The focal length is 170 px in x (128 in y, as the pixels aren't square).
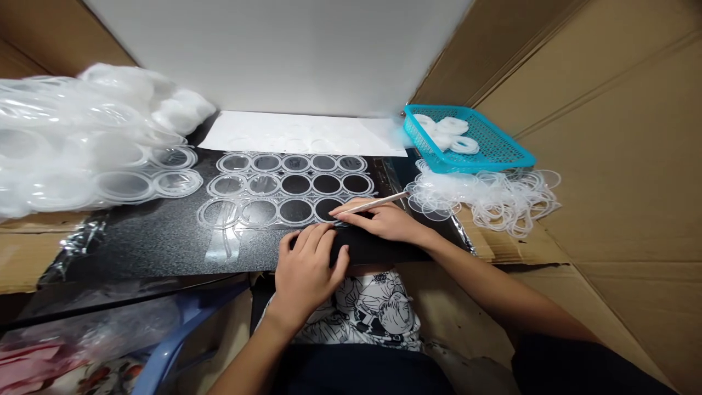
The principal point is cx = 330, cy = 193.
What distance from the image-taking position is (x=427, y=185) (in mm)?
357

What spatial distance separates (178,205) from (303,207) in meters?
0.216

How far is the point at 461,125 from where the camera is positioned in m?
0.466

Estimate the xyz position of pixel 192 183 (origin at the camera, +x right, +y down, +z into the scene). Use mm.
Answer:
(-257, -25, 319)

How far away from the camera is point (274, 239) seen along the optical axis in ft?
0.908

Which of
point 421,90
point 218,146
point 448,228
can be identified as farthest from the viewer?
point 421,90

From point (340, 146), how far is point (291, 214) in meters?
0.250

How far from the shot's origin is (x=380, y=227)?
0.254 m

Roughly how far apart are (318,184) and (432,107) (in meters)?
0.429

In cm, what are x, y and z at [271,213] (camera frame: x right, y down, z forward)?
(-10.5, 4.7, 30.3)

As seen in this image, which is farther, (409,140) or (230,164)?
(409,140)

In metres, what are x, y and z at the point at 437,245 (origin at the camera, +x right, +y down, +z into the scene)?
(0.153, 0.098, 0.243)

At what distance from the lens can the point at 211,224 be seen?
0.284m

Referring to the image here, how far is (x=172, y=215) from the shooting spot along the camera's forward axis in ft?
0.945

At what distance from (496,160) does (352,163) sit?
34.3 cm

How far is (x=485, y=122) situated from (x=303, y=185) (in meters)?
0.496

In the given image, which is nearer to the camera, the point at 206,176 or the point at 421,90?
the point at 206,176

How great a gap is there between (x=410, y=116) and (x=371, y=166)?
19.5 cm

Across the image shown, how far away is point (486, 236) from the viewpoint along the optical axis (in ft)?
1.034

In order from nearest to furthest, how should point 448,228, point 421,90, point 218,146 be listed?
point 448,228 < point 218,146 < point 421,90

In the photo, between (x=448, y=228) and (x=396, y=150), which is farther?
(x=396, y=150)

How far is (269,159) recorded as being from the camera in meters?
0.373

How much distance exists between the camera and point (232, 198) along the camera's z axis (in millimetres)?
311
